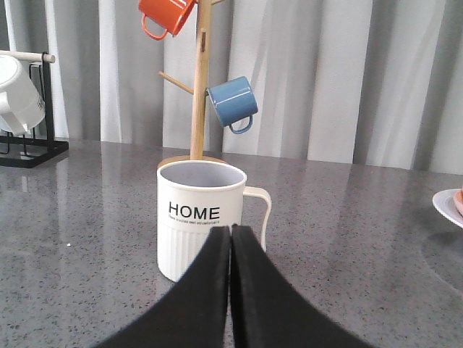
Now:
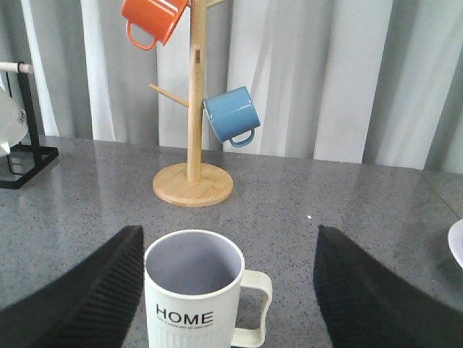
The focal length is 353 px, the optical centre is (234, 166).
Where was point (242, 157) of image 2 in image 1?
[241, 156]
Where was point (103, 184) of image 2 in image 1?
[110, 167]
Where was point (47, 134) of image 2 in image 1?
[57, 135]
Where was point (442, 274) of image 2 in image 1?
[430, 233]
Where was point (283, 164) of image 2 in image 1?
[279, 162]
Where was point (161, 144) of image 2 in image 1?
[165, 145]
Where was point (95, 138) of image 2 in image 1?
[102, 140]
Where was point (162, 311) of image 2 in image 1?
[174, 207]
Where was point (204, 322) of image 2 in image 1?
[211, 218]
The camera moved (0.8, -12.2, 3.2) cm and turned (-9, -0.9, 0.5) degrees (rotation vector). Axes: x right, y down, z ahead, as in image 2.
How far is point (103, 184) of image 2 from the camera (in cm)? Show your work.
Match in image 1: (110, 167)
Lens distortion: small
Corrected for the turn = (110, 167) rotated by (9, 0.9, -0.5) degrees = (115, 112)
Parallax in y = 112 - 184 = -72 px
Pixels from centre = 112 - 166 = -54 px
Depth = (focal length × move down - pixels from centre × move ahead) / parallax = (353 × (-12.2) - (-54) × 3.2) / (-72) = (-4306.6 - (-172.8)) / (-72) = -4133.8 / (-72) = 57.4 cm
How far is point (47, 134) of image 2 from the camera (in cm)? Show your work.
Match in image 1: (57, 135)
Lens distortion: small
Corrected for the turn = (57, 135) rotated by (9, 0.9, -0.5) degrees = (59, 80)
Parallax in y = 80 - 134 = -54 px
Pixels from centre = 80 - 166 = -86 px
Depth = (focal length × move down - pixels from centre × move ahead) / parallax = (353 × (-12.2) - (-86) × 3.2) / (-54) = (-4306.6 - (-275.2)) / (-54) = -4031.4 / (-54) = 74.7 cm
